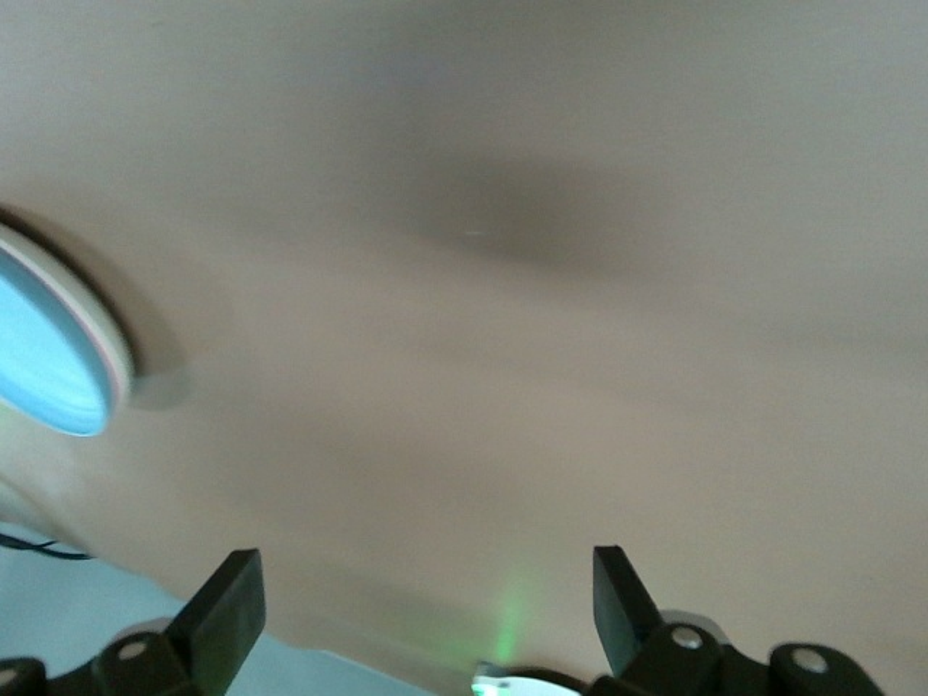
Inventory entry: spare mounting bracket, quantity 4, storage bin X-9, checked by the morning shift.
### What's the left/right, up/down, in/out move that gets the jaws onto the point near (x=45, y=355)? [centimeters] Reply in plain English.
For the jaws to reach the point near (x=45, y=355), they need to travel 32 centimeters to the left, 2 centimeters up and 28 centimeters forward.

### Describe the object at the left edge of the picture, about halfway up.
It is a round, bright blue object with a pale rim, partly cut off by the edge.

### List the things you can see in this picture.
There are two black gripper jaws, a round blue thing with a pale rim, some dark cable, a green glow and a large pale surface.

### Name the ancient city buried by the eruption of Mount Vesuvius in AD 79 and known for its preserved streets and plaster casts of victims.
Pompeii

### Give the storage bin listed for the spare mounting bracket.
X-9

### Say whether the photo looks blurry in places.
Yes, it does.

